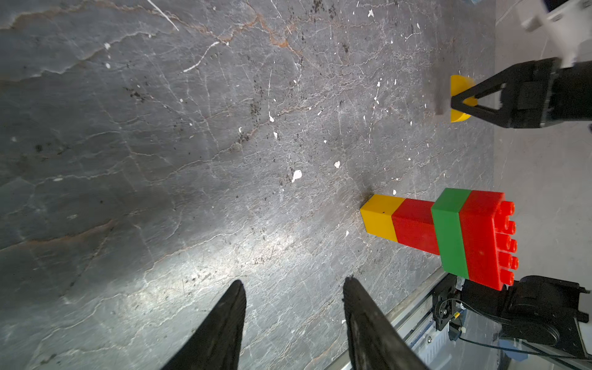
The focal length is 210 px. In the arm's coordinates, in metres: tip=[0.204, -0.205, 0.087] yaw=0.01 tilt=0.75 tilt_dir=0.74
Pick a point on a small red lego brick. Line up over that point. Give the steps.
Small red lego brick: pixel (412, 216)
Going straight down, the gripper lands at: (238, 248)
Offset right in the image ≈ 0.144 m
Offset up in the image ≈ 0.016 m
Image right, in the arm's axes = (cos(yaw), sin(yaw)) = (cos(0.01), sin(0.01)) = (1.000, 0.010)
Image up, in the arm's axes = (-sin(yaw), cos(yaw)) = (-0.010, 1.000)
Move = offset right · image right + offset up · image up = 0.144 · (1.000, 0.010) + 0.016 · (-0.010, 1.000) = (0.144, 0.017) m
Goal = tip + move = (0.204, -0.205) + (0.144, 0.017) = (0.348, -0.188) m
Length of the move = √(0.144² + 0.017²) = 0.145 m
Lined up before moving (within 0.02 m)? 0.145 ≥ 0.02, so no
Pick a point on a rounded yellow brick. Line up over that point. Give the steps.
Rounded yellow brick: pixel (379, 208)
Going straight down, the gripper lands at: (238, 248)
Offset right in the image ≈ 0.146 m
Offset up in the image ≈ 0.019 m
Image right, in the arm's axes = (cos(yaw), sin(yaw)) = (cos(0.01), sin(0.01)) = (1.000, 0.010)
Image up, in the arm's axes = (-sin(yaw), cos(yaw)) = (-0.010, 1.000)
Move = offset right · image right + offset up · image up = 0.146 · (1.000, 0.010) + 0.019 · (-0.010, 1.000) = (0.146, 0.020) m
Goal = tip + move = (0.204, -0.205) + (0.146, 0.020) = (0.350, -0.185) m
Length of the move = √(0.146² + 0.020²) = 0.147 m
Lined up before moving (within 0.02 m)? 0.147 ≥ 0.02, so no
